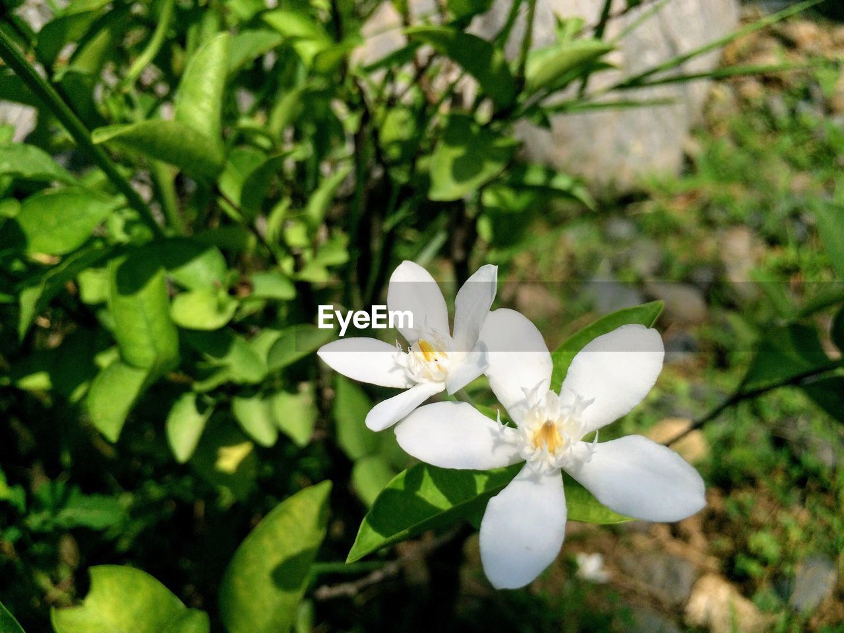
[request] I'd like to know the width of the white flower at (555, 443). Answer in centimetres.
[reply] roughly 3.2 centimetres
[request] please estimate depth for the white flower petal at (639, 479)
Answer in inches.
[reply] roughly 4.3 inches
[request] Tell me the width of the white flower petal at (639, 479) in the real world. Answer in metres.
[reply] roughly 0.009 metres
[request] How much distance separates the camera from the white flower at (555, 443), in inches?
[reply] roughly 4.4 inches
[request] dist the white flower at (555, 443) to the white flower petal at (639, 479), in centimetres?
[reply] roughly 1.1 centimetres
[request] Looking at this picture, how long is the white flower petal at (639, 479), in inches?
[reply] roughly 0.7 inches
